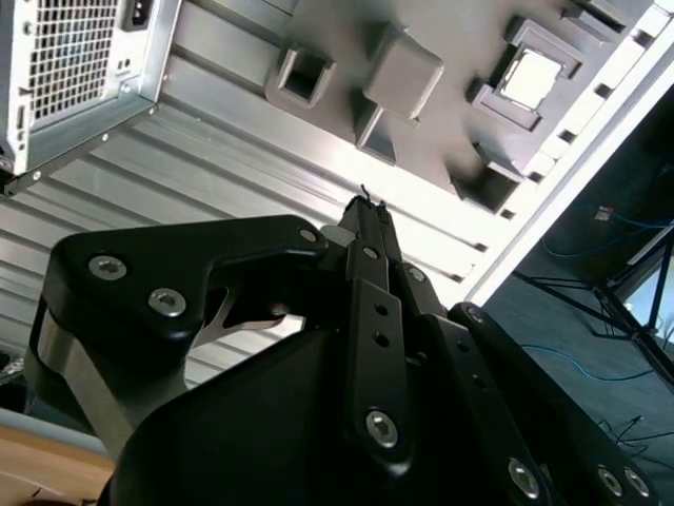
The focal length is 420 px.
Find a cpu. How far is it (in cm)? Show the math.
Pixel: (529, 77)
Edge pixels: (510, 68), (550, 90)
Apparent size = √((550 - 510)² + (90 - 68)²) = 46 px
Real size ≈ 3.5 cm
Distance = focal length · real size / apparent size = 420 · 3.5 / 46 = 32.0 cm
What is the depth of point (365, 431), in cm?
6.2
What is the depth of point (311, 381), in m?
0.08
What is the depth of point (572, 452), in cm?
8.2
